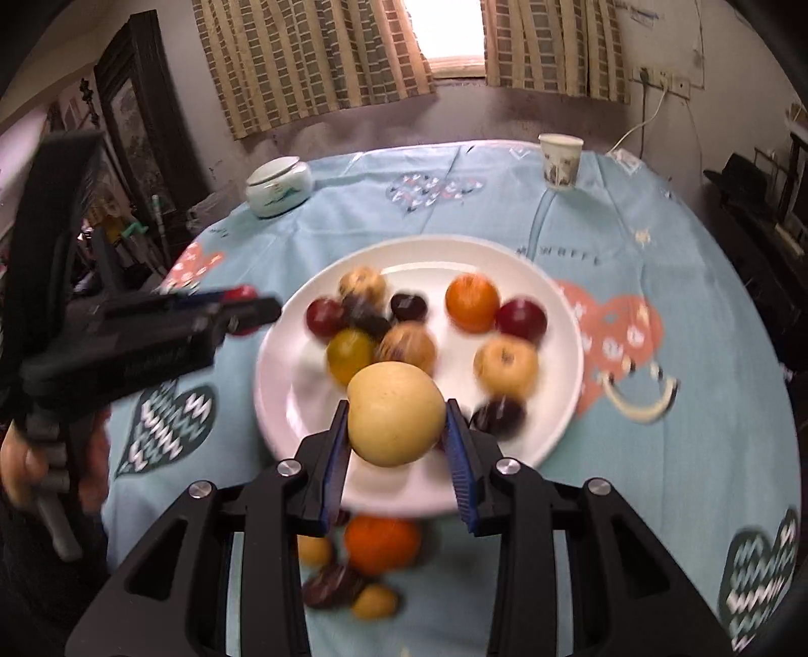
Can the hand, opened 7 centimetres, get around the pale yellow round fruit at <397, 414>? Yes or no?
yes
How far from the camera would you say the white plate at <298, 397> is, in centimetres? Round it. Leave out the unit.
24
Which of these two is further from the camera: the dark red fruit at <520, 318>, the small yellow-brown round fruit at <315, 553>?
dark red fruit
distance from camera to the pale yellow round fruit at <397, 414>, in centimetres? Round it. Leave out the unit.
10
